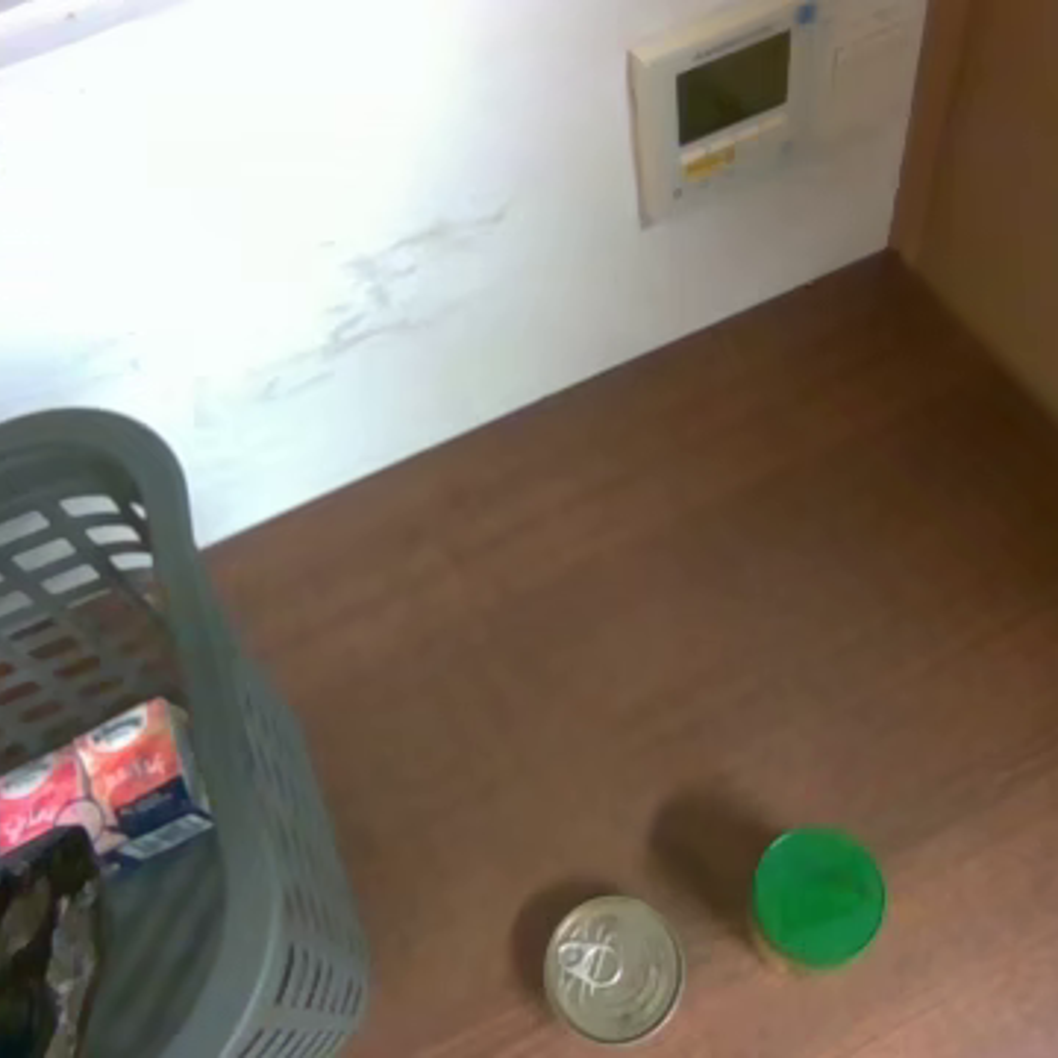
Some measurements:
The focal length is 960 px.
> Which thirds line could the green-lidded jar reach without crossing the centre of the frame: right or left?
Right.
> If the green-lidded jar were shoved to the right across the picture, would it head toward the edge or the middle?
The edge.
